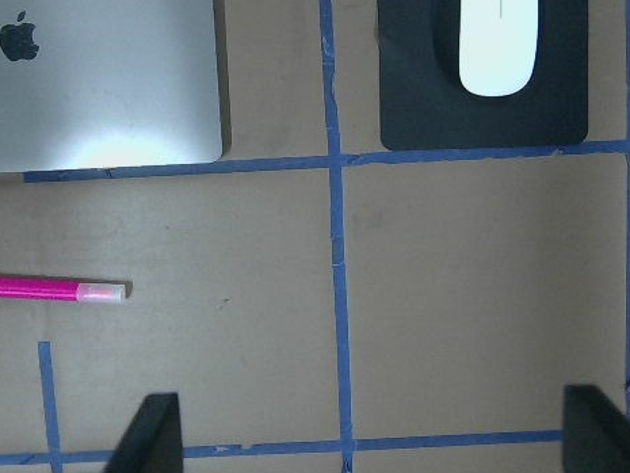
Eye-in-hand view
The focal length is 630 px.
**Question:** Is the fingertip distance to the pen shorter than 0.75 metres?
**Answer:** yes

